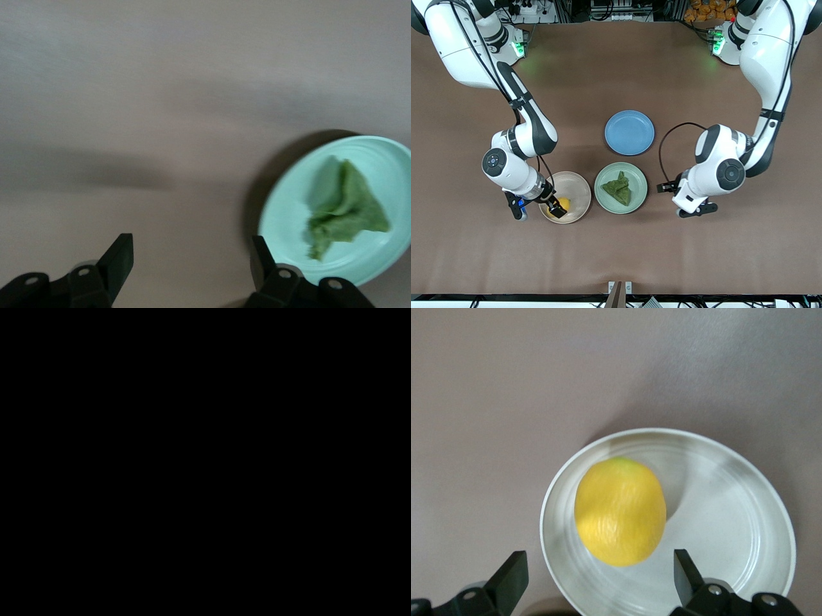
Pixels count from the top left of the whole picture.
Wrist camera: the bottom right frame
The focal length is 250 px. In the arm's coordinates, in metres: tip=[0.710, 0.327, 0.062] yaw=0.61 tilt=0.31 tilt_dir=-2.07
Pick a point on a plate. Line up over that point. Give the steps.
Plate: at (725, 520)
Going straight down, the gripper lands at: (605, 546)
Error right in the picture ≈ 0.083 m
Error up in the picture ≈ 0.007 m
Picture right, in the arm's axes = (cos(yaw), sin(yaw)) = (cos(0.61), sin(0.61)) = (0.820, 0.573)
Picture up, in the arm's axes = (-sin(yaw), cos(yaw)) = (-0.573, 0.820)
Move = error right × picture right + error up × picture up = 0.083 × (0.820, 0.573) + 0.007 × (-0.573, 0.820) = (0.064, 0.053) m
Goal = tip + move = (0.710, 0.327) + (0.064, 0.053) = (0.774, 0.380) m
Length of the move = √(0.064² + 0.053²) = 0.083 m
Already lined up (within 0.02 m)? 0.083 ≥ 0.02, so no
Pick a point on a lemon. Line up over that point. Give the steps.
Lemon: at (620, 510)
Going straight down, the gripper lands at: (605, 546)
Error right in the picture ≈ 0.009 m
Error up in the picture ≈ 0.027 m
Picture right, in the arm's axes = (cos(yaw), sin(yaw)) = (cos(0.61), sin(0.61)) = (0.820, 0.573)
Picture up, in the arm's axes = (-sin(yaw), cos(yaw)) = (-0.573, 0.820)
Move = error right × picture right + error up × picture up = 0.009 × (0.820, 0.573) + 0.027 × (-0.573, 0.820) = (-0.008, 0.027) m
Goal = tip + move = (0.710, 0.327) + (-0.008, 0.027) = (0.702, 0.354) m
Length of the move = √((-0.008)² + 0.027²) = 0.028 m
Already lined up (within 0.02 m)? 0.028 ≥ 0.02, so no
